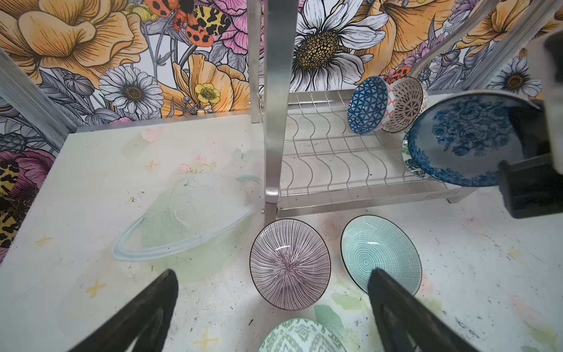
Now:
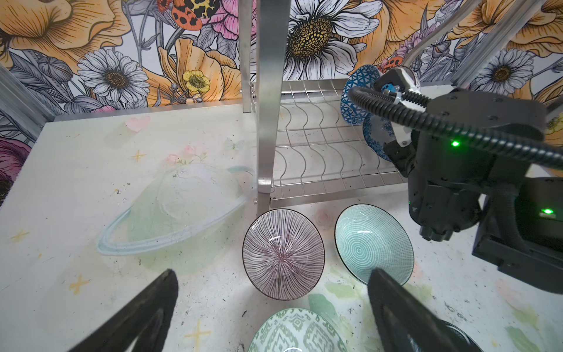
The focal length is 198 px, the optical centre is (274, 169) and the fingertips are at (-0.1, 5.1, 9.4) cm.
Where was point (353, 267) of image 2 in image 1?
[359, 278]
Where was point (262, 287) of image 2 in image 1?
[269, 296]
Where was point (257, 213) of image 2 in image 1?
[264, 223]
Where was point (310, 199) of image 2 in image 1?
[317, 209]
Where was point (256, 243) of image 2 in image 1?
[263, 252]
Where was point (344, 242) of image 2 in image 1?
[350, 253]
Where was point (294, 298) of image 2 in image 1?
[300, 308]
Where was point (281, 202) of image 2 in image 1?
[288, 212]
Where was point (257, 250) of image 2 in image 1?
[264, 259]
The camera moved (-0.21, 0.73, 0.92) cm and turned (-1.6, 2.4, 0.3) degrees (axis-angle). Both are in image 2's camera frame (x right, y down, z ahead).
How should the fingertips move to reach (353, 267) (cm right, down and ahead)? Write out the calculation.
Same point in image 1: (359, 278)
Lens distortion: small
With the camera's turn undone = (359, 278) rotated by (1.6, -2.4, -0.3) degrees = (349, 269)
Parallax in x = 349 − 353 = -4 px, too small to triangulate
Depth ≈ 30.4 cm
Right of the camera ≈ 12.1 cm
Down from the camera ≈ 14.1 cm
Offset = (right, down, depth) − fingertips = (12.1, 14.1, 30.4) − (-0.1, 5.1, 9.4) = (12.2, 9.0, 21.0) cm
Would the fingertips close on that exact spot? no
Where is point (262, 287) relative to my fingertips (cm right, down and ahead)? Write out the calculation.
Same point in image 1: (269, 296)
Lens distortion: small
With the camera's turn undone = (269, 296) rotated by (1.6, -2.4, -0.3) degrees = (261, 289)
Parallax in y = 289 − 287 = 2 px, too small to triangulate
Depth ≈ 26.5 cm
Right of the camera ≈ -1.6 cm
Down from the camera ≈ 14.7 cm
Offset = (right, down, depth) − fingertips = (-1.6, 14.7, 26.5) − (-0.1, 5.1, 9.4) = (-1.5, 9.6, 17.1) cm
Would the fingertips close on that exact spot? no
